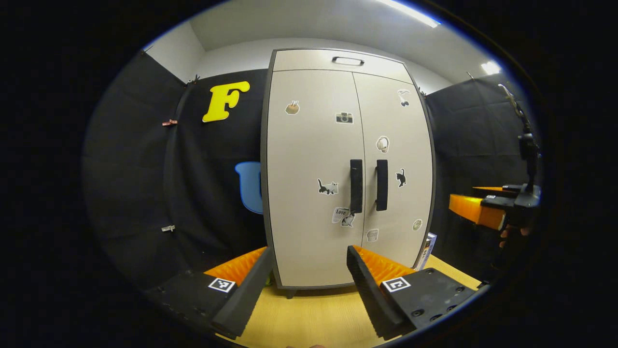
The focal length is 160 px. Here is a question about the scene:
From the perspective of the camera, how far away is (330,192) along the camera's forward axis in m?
0.382

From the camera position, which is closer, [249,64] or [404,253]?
[404,253]

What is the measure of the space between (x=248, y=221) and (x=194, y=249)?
47.4 centimetres

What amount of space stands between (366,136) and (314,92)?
0.201 meters

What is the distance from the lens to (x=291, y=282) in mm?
409

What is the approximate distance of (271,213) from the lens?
384 millimetres

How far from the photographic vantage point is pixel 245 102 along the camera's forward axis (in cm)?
73.1

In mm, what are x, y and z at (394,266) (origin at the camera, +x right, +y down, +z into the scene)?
(68, 80, 88)

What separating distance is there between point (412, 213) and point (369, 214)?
0.138 metres

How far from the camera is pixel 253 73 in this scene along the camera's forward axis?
72.3 centimetres

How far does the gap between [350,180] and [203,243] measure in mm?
939

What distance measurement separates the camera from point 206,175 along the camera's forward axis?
0.717 metres

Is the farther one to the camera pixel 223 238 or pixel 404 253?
pixel 223 238

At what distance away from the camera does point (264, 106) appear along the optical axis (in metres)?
0.369

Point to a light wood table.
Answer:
(314, 314)

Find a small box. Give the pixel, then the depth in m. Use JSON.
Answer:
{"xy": [427, 248], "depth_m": 0.419}

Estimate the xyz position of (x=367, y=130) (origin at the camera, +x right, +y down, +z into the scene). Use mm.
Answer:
(167, -145, 391)

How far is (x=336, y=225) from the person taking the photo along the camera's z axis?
0.389 meters
